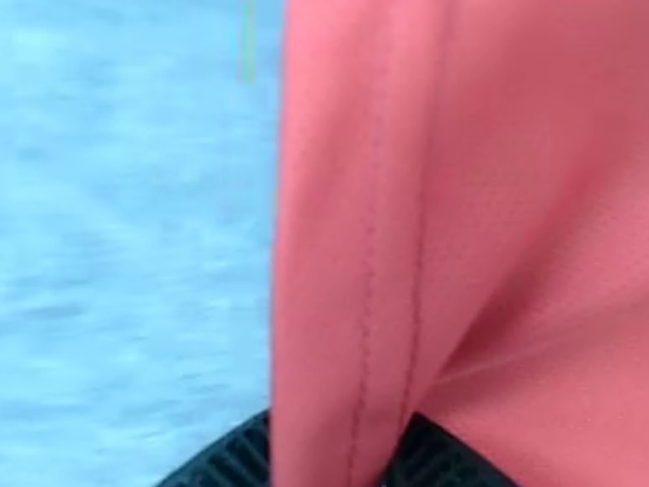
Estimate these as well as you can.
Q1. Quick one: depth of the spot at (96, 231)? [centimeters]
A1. About 11.9 cm

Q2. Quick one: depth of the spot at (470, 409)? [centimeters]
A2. About 12.5 cm

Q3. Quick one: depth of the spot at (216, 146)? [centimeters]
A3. About 11.2 cm

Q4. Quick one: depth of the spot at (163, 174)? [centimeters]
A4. About 11.4 cm

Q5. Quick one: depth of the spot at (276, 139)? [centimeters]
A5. About 10.8 cm

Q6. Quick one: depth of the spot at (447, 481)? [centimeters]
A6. About 9.8 cm

